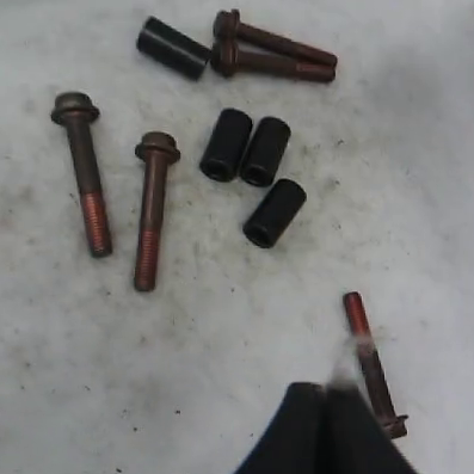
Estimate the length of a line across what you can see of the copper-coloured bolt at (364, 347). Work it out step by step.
True span ~ 7.3 cm
Endpoints: (344, 295), (398, 436)
Span in the image = sqrt((398 - 344)**2 + (436 - 295)**2) = 151 px
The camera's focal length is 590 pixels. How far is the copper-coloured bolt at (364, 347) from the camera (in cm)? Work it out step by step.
Depth = focal length * true span / span in the image = 590 * 7.3 / 151 = 28.5 cm
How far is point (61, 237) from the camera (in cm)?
25.1
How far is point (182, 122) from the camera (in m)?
0.30
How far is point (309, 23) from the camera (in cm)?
35.9
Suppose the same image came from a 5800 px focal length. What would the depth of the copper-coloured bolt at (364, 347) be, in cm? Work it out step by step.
Depth = focal length * true span / span in the image = 5800 * 7.3 / 151 = 280.4 cm
